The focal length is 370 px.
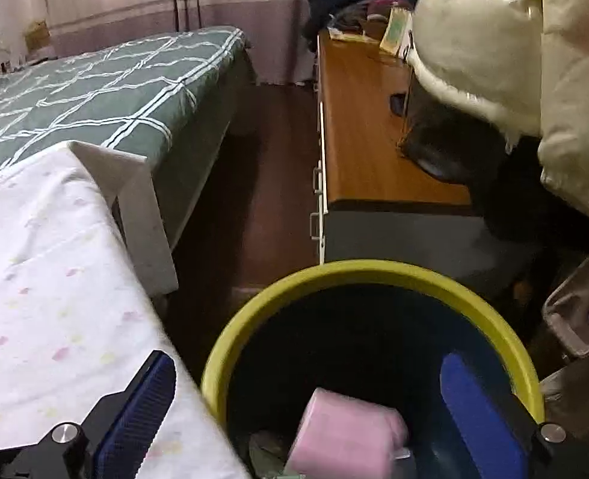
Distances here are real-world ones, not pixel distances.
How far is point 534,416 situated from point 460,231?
0.457 m

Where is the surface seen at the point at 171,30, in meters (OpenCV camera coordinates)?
(-0.964, -1.637, 2.452)

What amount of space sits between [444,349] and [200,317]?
39.61 inches

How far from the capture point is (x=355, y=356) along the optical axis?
32.8cm

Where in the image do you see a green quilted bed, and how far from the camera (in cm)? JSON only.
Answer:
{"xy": [37, 116], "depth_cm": 105.1}

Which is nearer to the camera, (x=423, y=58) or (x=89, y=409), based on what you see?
(x=89, y=409)

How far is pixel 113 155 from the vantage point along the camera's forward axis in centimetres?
39.2

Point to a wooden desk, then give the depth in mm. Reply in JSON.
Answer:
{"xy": [367, 122], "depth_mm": 827}

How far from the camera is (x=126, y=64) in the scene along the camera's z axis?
1.428 m

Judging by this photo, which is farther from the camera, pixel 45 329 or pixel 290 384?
pixel 290 384

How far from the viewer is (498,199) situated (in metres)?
0.381

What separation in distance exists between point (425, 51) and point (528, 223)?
226 millimetres

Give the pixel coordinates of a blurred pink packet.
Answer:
(346,444)

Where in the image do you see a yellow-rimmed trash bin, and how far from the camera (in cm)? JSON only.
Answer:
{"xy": [428, 285], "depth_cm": 28.8}

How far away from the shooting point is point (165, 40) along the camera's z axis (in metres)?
1.753

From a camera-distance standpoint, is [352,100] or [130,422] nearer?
[130,422]

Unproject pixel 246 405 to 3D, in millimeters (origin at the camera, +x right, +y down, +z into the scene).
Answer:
(-37, 124, 258)

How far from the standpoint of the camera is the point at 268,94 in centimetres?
264.6

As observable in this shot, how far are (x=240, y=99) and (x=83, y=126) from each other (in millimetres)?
1092

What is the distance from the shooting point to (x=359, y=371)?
1.099ft

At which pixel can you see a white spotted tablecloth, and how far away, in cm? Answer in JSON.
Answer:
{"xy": [24, 321], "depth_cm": 19.7}

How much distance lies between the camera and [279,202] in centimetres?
165.4
